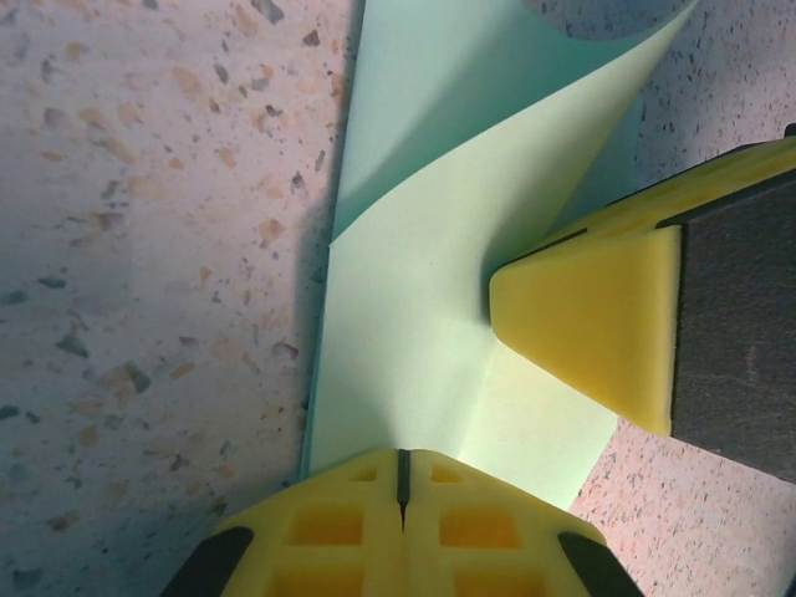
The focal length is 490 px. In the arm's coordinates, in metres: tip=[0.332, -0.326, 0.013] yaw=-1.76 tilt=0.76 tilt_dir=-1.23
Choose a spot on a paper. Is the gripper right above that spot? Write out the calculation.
Paper: pixel (454, 183)
Spot straight below the gripper: (393, 468)
Gap right in the image ≈ 0.012 m
Gap up in the image ≈ 0.055 m
Image right, in the arm's axes = (cos(yaw), sin(yaw)) = (cos(-1.76), sin(-1.76)) = (-0.188, -0.982)
Image up, in the arm's axes = (-sin(yaw), cos(yaw)) = (0.982, -0.188)
Move = gap right × image right + gap up × image up = 0.012 × (-0.188, -0.982) + 0.055 × (0.982, -0.188) = (0.052, -0.022) m
Target = tip + move = (0.332, -0.326) + (0.052, -0.022) = (0.384, -0.348) m
Length of the move = √(0.052² + (-0.022)²) = 0.056 m
Lined up (within 0.02 m)? 0.056 ≥ 0.02, so no
